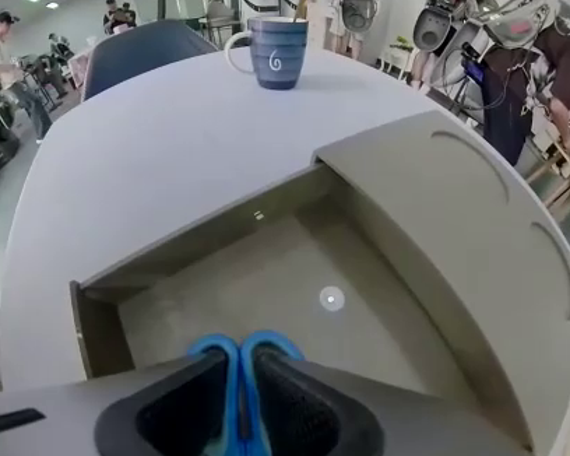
The spot at (84,207) lies at roughly 14.0 cm from the camera.
Of the spot at (274,160) and the spot at (354,266), the camera is farther from the spot at (274,160).
Measured from the camera, the closer of the spot at (102,214) and the spot at (165,348) is the spot at (165,348).
